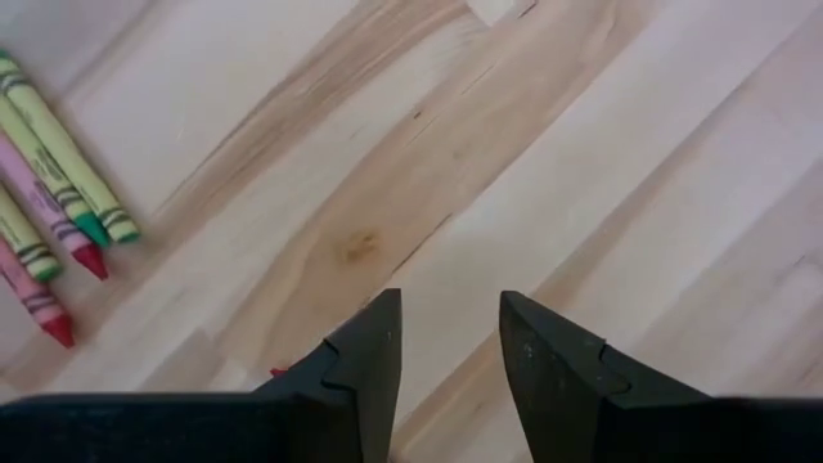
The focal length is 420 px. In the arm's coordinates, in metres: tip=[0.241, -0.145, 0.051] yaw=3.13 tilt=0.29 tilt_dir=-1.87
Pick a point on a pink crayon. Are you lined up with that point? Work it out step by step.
Pink crayon: pixel (79, 245)
Spot straight below the gripper: (428, 272)
Offset right in the picture ~ -0.133 m
Offset up in the picture ~ 0.013 m
Picture right, in the arm's axes = (cos(yaw), sin(yaw)) = (cos(3.13), sin(3.13)) = (-1.000, 0.012)
Picture up, in the arm's axes = (-sin(yaw), cos(yaw)) = (-0.012, -1.000)
Move = offset right * picture right + offset up * picture up = -0.133 * (-1.000, 0.012) + 0.013 * (-0.012, -1.000) = (0.133, -0.015) m
Target = tip + move = (0.241, -0.145) + (0.133, -0.015) = (0.374, -0.160) m
Distance to move = sqrt(0.133**2 + (-0.015)**2) = 0.134 m
Lined up (within 0.02 m)? 0.134 >= 0.02, so no
